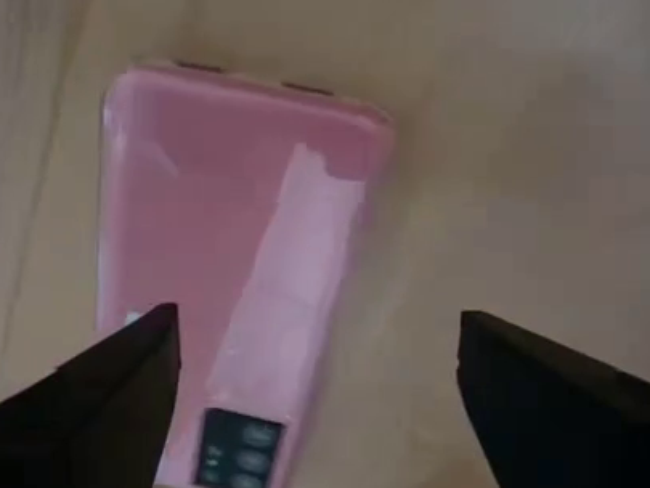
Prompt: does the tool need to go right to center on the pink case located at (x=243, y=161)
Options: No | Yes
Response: No

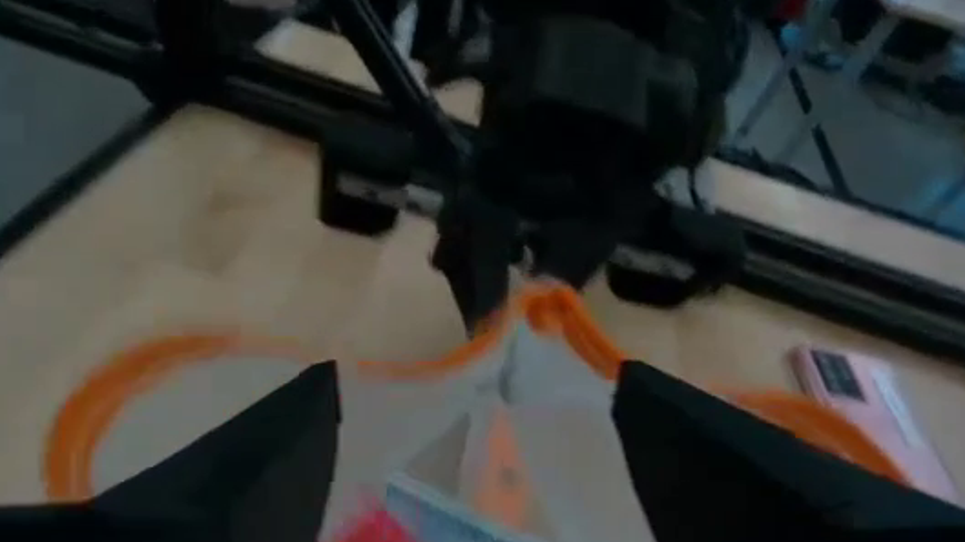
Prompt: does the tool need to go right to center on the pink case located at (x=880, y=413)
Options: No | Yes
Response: Yes

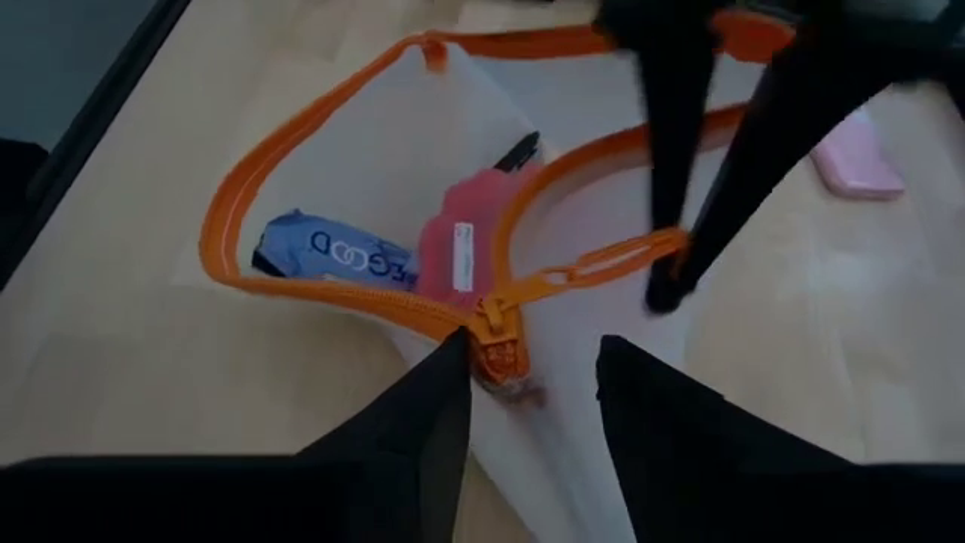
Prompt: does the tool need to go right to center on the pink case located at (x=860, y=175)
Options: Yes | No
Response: Yes

